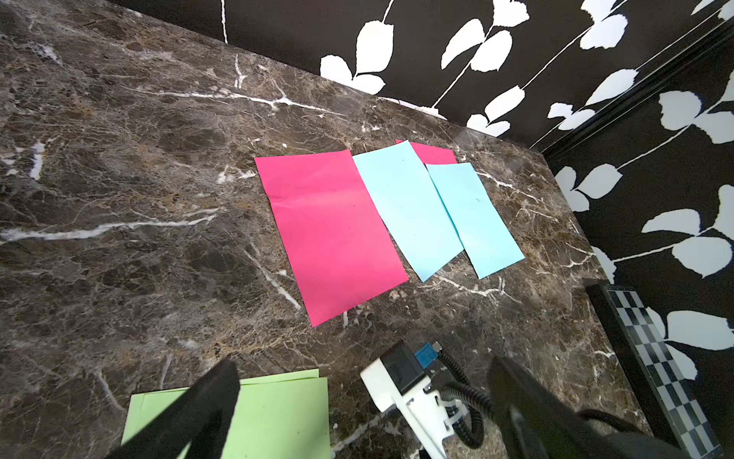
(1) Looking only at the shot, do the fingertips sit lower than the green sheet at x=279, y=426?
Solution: nope
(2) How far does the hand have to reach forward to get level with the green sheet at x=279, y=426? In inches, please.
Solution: 2.5 inches
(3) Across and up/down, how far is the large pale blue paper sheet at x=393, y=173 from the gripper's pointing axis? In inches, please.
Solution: 2.3 inches right and 1.5 inches down
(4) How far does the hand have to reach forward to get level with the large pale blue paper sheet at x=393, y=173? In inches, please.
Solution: 14.4 inches
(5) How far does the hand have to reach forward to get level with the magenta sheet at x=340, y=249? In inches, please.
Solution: 8.5 inches
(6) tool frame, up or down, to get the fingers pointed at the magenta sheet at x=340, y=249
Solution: down
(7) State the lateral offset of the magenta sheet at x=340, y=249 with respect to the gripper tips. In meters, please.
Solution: 0.026 meters left
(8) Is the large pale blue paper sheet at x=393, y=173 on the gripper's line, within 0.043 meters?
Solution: nope
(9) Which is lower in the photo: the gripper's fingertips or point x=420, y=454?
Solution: point x=420, y=454
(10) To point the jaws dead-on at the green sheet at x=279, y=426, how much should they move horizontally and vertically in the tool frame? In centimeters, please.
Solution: 7.1 centimeters left and 16.1 centimeters down
